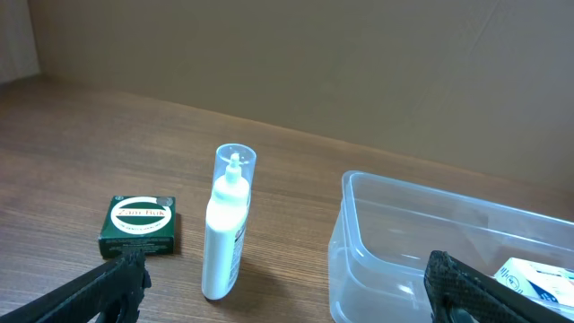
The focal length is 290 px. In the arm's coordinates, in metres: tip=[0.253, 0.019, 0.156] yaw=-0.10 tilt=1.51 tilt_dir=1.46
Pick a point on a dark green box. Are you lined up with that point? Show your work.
Dark green box: at (138, 229)
Spot straight below the gripper: below the picture
Offset right in the picture ≈ -0.113 m
Offset up in the picture ≈ 0.140 m
Picture right, in the arm's axes = (cos(yaw), sin(yaw)) = (cos(-0.10), sin(-0.10)) = (0.995, -0.100)
Picture up, in the arm's axes = (-sin(yaw), cos(yaw)) = (0.100, 0.995)
Move = offset right × picture right + offset up × picture up = -0.113 × (0.995, -0.100) + 0.140 × (0.100, 0.995) = (-0.098, 0.151) m
Target = tip + move = (0.253, 0.019) + (-0.098, 0.151) = (0.155, 0.170) m
Distance to move = √((-0.098)² + 0.151²) = 0.180 m
Lined up (within 0.02 m)? 0.180 ≥ 0.02, so no
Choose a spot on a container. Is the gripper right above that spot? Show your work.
Container: at (404, 219)
Spot straight below the gripper: below the picture
Offset right in the picture ≈ 0.160 m
Offset up in the picture ≈ 0.188 m
Picture right, in the arm's axes = (cos(yaw), sin(yaw)) = (cos(-0.10), sin(-0.10)) = (0.995, -0.100)
Picture up, in the arm's axes = (-sin(yaw), cos(yaw)) = (0.100, 0.995)
Move = offset right × picture right + offset up × picture up = 0.160 × (0.995, -0.100) + 0.188 × (0.100, 0.995) = (0.178, 0.171) m
Target = tip + move = (0.253, 0.019) + (0.178, 0.171) = (0.431, 0.190) m
Distance to move = √(0.178² + 0.171²) = 0.247 m
Lined up (within 0.02 m)? 0.247 ≥ 0.02, so no
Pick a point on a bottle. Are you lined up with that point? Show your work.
Bottle: at (228, 205)
Spot straight below the gripper: below the picture
Offset right in the picture ≈ -0.029 m
Offset up in the picture ≈ 0.103 m
Picture right, in the arm's axes = (cos(yaw), sin(yaw)) = (cos(-0.10), sin(-0.10)) = (0.995, -0.100)
Picture up, in the arm's axes = (-sin(yaw), cos(yaw)) = (0.100, 0.995)
Move = offset right × picture right + offset up × picture up = -0.029 × (0.995, -0.100) + 0.103 × (0.100, 0.995) = (-0.019, 0.105) m
Target = tip + move = (0.253, 0.019) + (-0.019, 0.105) = (0.234, 0.124) m
Distance to move = √((-0.019)² + 0.105²) = 0.107 m
Lined up (within 0.02 m)? 0.107 ≥ 0.02, so no
